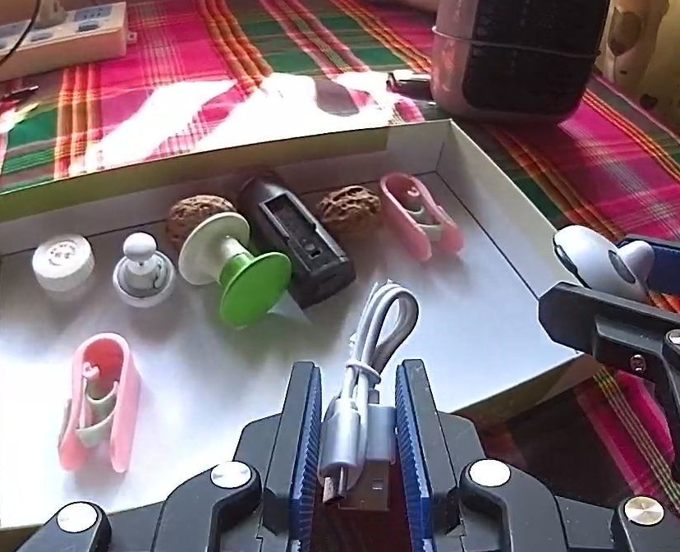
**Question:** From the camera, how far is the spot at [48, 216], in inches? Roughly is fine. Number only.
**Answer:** 8

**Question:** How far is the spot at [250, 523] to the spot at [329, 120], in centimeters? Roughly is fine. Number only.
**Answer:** 27

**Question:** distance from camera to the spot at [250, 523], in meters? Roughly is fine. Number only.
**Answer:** 0.07

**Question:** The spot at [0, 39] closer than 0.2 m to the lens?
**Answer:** Nope.

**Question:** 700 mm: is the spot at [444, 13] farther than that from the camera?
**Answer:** Nope.

